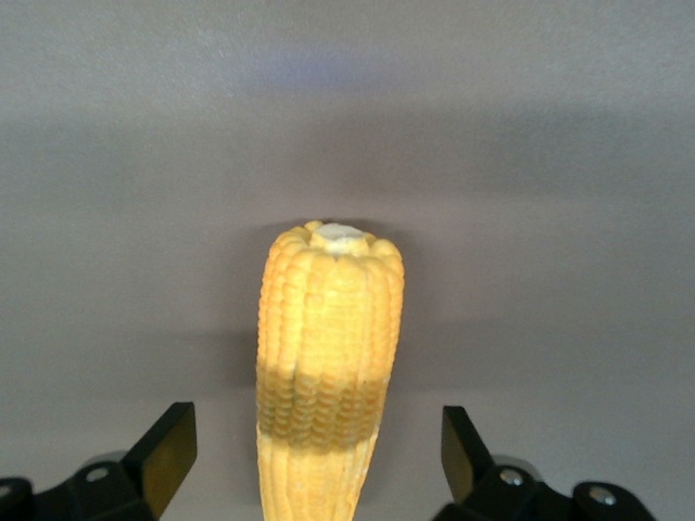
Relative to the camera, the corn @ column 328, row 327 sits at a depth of 133 mm.
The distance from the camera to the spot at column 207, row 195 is 164 mm.
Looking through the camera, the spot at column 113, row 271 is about 175 mm away.
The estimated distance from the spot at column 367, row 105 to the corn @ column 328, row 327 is 81 mm.
